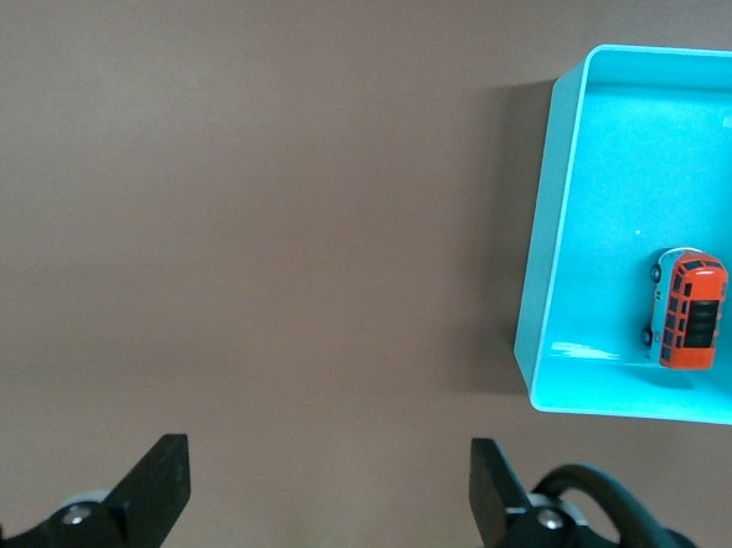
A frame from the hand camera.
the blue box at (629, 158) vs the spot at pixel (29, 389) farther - The spot at pixel (29, 389).
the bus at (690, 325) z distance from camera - 0.473 metres.
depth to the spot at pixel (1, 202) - 0.521 metres.
